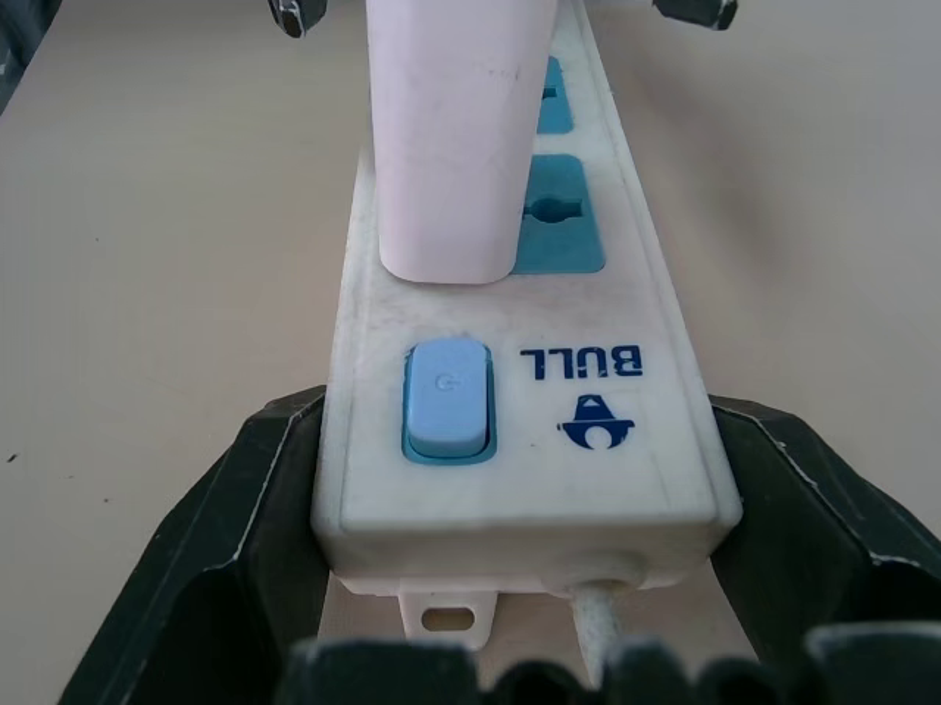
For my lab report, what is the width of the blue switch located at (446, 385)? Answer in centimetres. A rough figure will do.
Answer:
About 1 centimetre
